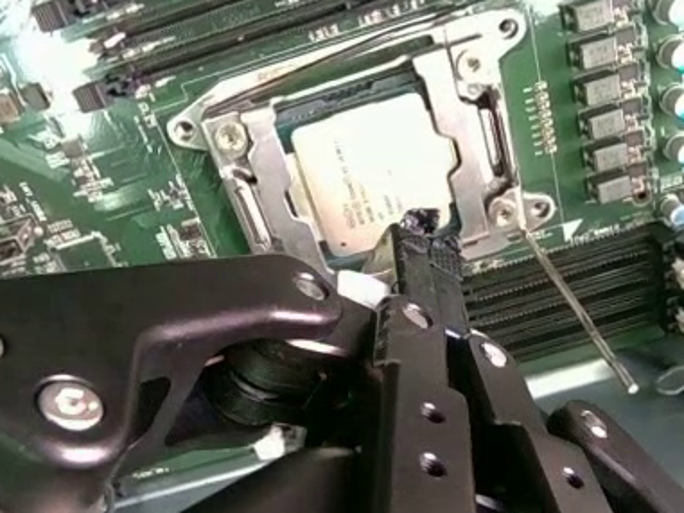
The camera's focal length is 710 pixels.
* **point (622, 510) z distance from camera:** 10.3 cm.
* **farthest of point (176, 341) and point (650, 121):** Point (650, 121).
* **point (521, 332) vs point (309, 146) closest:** Point (309, 146).
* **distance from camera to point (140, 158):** 20.9 cm.
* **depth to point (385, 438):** 8.4 cm.
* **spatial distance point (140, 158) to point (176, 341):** 13.0 cm.
